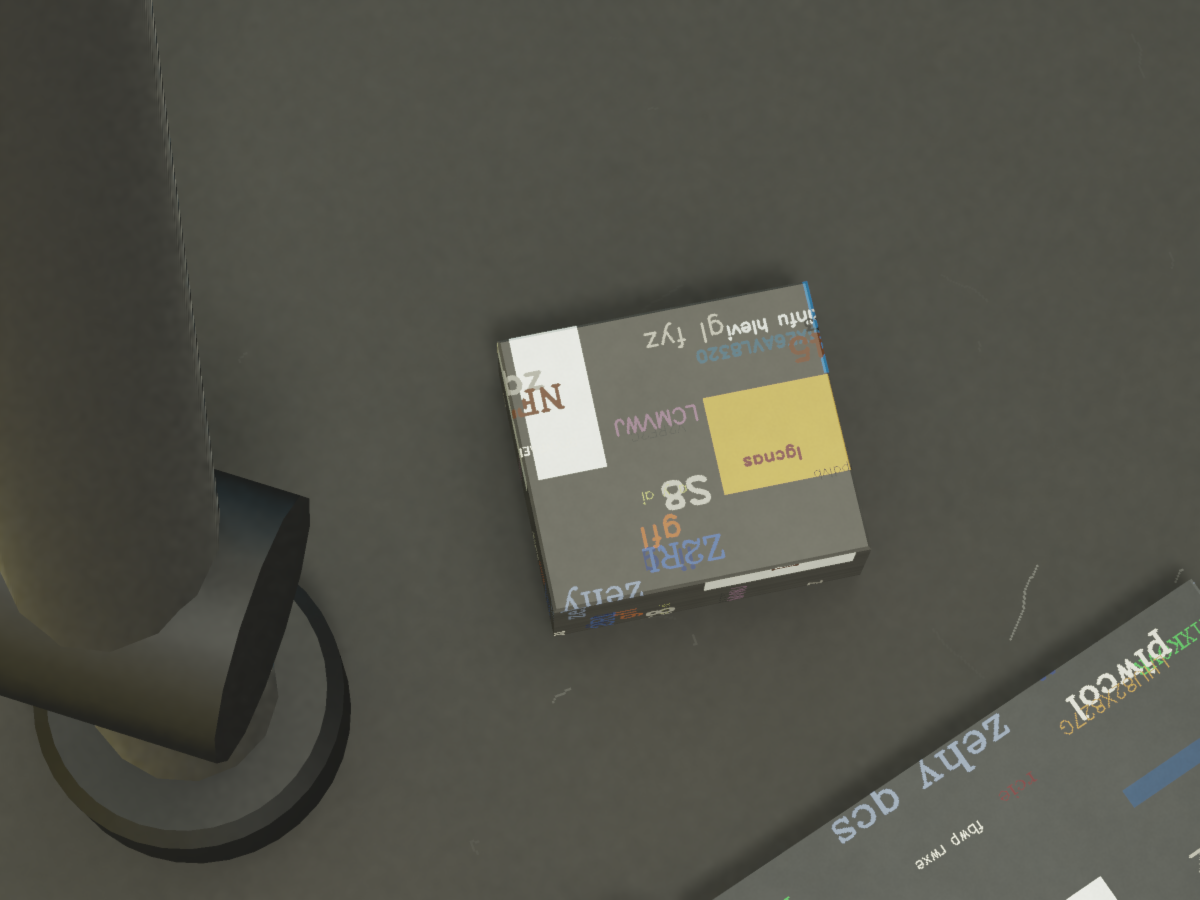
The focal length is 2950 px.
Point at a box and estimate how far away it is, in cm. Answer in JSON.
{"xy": [682, 458], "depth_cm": 76.1}
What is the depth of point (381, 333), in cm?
80.0
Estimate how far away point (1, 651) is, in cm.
60.0
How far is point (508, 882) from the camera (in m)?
0.761
